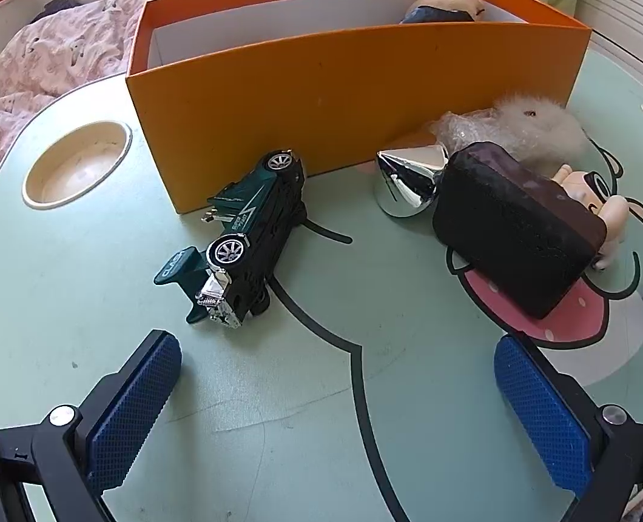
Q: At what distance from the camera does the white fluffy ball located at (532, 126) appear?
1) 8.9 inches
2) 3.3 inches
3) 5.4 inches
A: 3
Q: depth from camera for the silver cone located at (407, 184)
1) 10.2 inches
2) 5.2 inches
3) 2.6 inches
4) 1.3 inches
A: 2
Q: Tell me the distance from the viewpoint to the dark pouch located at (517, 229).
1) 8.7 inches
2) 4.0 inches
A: 2
